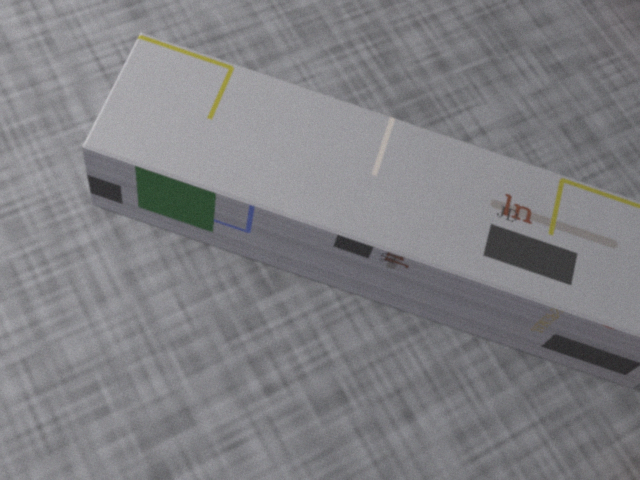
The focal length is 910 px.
A string stretched from pixel column 629, row 136 to pixel column 281, row 471 would measure 0.180 m.
The camera depth at pixel column 619, row 328 is 0.264 m.
Between pixel column 311, row 241 and pixel column 629, row 136, the one that lies farther from the camera is pixel column 629, row 136.
